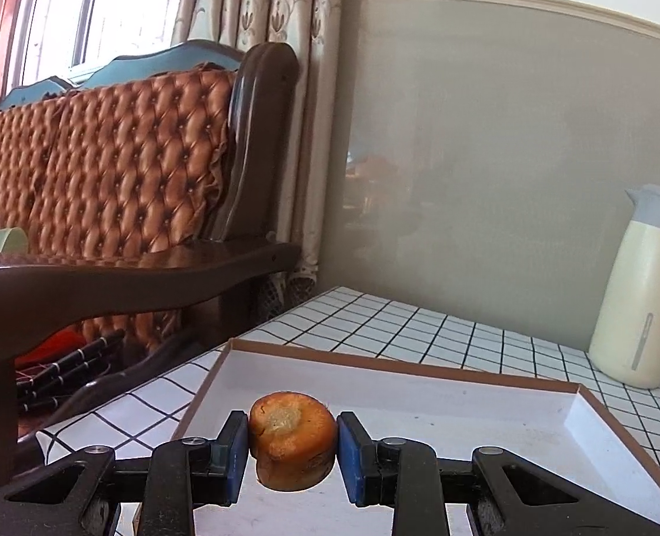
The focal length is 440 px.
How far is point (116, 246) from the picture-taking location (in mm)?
655

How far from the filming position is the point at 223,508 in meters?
0.220

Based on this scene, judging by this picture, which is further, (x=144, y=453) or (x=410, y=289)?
(x=410, y=289)

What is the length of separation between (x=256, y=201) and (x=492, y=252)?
0.383 metres

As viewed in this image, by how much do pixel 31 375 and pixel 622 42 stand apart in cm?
103.3

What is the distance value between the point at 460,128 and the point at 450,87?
2.85 inches

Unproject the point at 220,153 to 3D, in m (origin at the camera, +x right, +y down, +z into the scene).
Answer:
(-0.159, -0.173, 0.625)

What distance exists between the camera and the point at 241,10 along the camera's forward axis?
0.703 m

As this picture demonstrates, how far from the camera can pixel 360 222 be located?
760 millimetres

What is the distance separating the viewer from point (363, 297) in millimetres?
708

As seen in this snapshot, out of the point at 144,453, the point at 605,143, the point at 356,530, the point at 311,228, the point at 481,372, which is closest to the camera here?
the point at 356,530

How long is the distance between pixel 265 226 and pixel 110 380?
382 mm

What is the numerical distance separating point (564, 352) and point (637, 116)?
15.72 inches

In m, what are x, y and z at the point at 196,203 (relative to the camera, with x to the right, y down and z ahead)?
(-0.193, -0.096, 0.620)

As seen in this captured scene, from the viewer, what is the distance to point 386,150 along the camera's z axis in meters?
0.726

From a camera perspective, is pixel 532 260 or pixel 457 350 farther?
pixel 532 260

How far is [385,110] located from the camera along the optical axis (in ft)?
2.344

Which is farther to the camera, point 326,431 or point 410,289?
point 410,289

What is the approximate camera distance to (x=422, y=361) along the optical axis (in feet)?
1.593

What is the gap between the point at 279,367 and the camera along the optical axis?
1.151 ft

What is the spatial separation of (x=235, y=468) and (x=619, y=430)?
330 millimetres

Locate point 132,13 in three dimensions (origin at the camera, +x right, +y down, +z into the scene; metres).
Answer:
(-0.574, -0.800, 1.085)

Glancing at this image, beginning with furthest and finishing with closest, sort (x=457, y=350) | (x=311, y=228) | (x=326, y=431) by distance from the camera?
1. (x=311, y=228)
2. (x=457, y=350)
3. (x=326, y=431)
